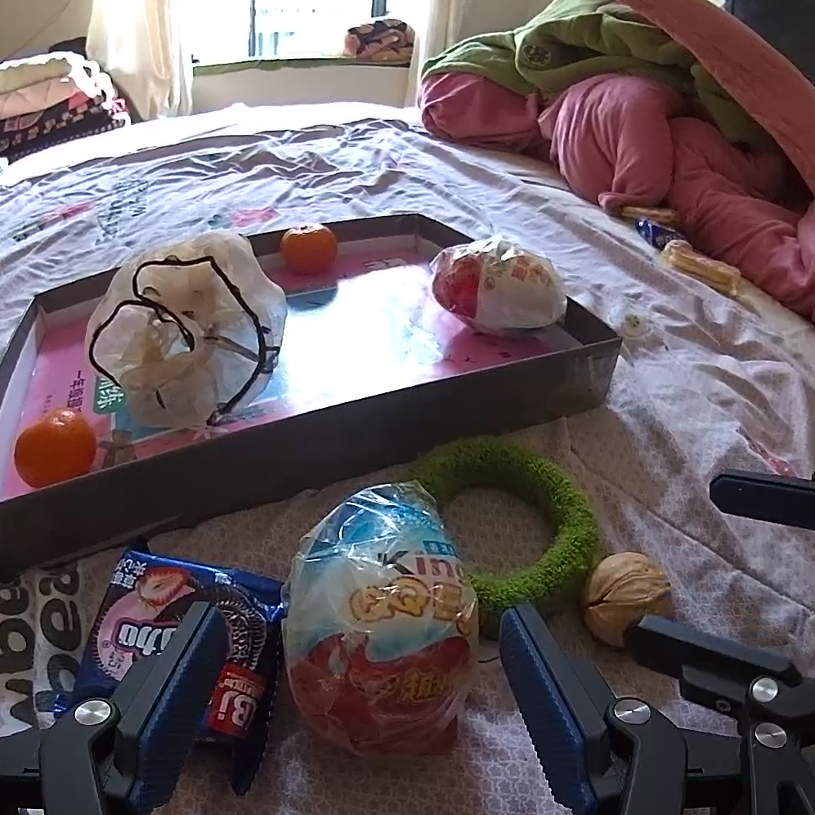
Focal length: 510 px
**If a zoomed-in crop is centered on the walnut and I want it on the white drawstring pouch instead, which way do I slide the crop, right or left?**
Left.

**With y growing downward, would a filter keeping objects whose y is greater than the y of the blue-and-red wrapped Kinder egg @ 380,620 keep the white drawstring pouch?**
No.

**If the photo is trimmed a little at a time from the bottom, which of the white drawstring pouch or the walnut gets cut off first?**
The walnut.

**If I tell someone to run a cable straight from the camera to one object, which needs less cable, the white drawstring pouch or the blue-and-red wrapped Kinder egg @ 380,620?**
The blue-and-red wrapped Kinder egg.

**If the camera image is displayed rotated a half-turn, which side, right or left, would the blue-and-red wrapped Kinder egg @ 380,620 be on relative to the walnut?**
Right.

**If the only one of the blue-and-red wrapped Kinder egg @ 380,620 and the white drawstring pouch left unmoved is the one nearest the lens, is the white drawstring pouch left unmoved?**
No.

